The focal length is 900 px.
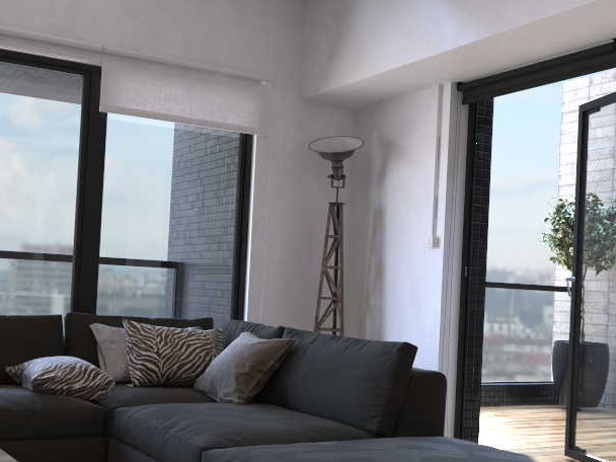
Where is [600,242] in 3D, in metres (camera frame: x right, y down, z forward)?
(1.63, 0.06, 4.94)

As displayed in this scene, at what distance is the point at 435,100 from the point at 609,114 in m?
0.97

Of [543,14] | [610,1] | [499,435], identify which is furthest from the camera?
[499,435]

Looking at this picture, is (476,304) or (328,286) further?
(328,286)

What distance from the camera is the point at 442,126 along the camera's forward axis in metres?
4.98

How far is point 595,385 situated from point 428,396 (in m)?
1.96

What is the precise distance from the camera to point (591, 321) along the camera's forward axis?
16.3ft

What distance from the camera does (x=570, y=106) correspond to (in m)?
8.52

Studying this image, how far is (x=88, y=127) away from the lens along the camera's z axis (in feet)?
16.5

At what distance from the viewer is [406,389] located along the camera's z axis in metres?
3.28

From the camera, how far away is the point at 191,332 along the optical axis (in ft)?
14.3

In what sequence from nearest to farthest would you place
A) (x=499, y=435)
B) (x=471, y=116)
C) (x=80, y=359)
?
1. (x=80, y=359)
2. (x=471, y=116)
3. (x=499, y=435)

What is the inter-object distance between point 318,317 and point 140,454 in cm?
212

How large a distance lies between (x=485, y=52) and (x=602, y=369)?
1846 millimetres

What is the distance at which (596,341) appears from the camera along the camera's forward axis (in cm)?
490

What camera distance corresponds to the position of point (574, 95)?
849cm

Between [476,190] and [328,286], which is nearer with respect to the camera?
[476,190]

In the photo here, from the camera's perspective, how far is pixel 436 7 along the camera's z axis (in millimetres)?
4445

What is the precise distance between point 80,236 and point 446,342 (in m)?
2.09

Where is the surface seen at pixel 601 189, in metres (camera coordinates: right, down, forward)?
(1.64, -0.23, 4.97)

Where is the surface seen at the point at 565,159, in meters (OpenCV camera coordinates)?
(2.46, -0.68, 8.52)

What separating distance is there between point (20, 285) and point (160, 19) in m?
1.68
